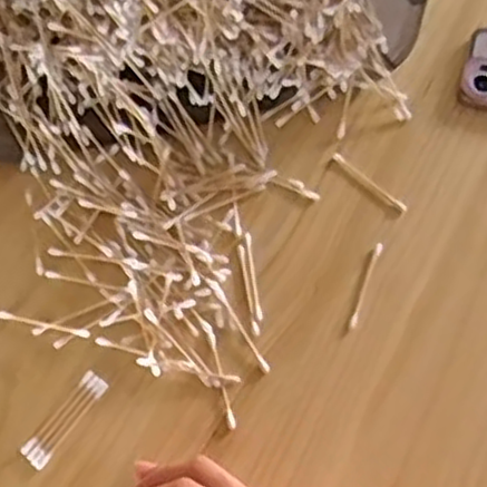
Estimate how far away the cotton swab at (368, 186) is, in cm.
62.6
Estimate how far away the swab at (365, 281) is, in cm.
58.7
